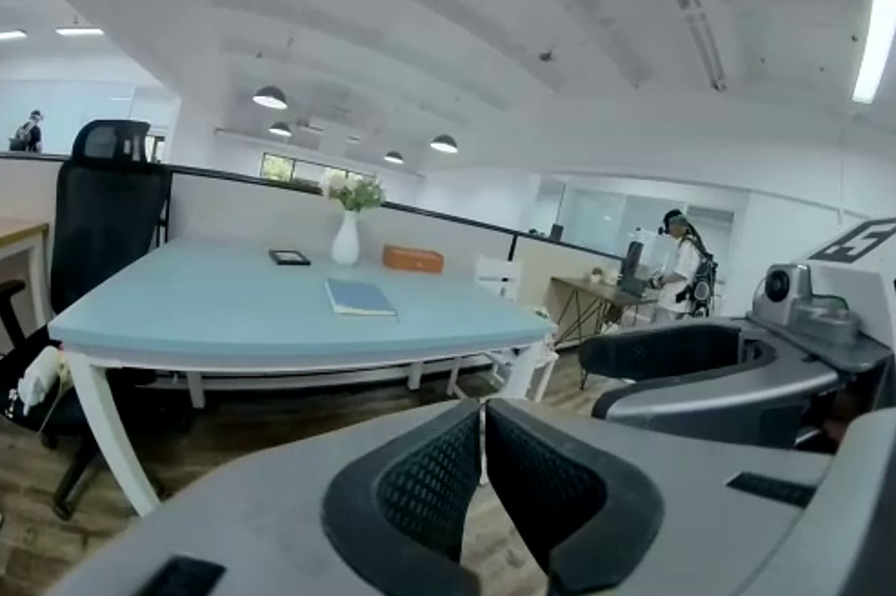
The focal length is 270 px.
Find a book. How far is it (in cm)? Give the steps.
Position in the image: (360, 297)
Edge pixels: (330, 295), (389, 301)
Span in the image = sqrt((389 - 330)^2 + (301 - 295)^2) = 59 px
Actual span ≈ 15.0 cm
Depth = focal length * actual span / span in the image = 270 * 15.0 / 59 = 68.6 cm
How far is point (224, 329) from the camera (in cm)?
36.5
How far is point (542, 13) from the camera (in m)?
2.53
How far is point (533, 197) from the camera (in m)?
5.20
